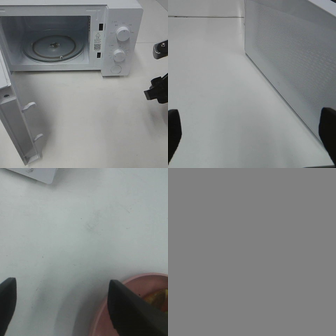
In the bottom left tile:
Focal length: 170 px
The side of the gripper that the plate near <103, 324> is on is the right.
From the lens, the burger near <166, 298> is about 21 cm away.
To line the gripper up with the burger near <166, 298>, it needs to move 12 cm to the right.
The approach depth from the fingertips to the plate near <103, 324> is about 7 cm.
